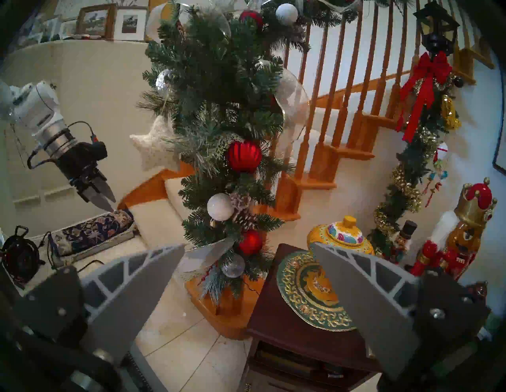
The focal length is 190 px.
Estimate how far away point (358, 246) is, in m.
0.38
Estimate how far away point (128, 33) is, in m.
1.22
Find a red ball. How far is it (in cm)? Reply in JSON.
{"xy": [245, 154], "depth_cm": 39.3}
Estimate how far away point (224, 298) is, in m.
0.83
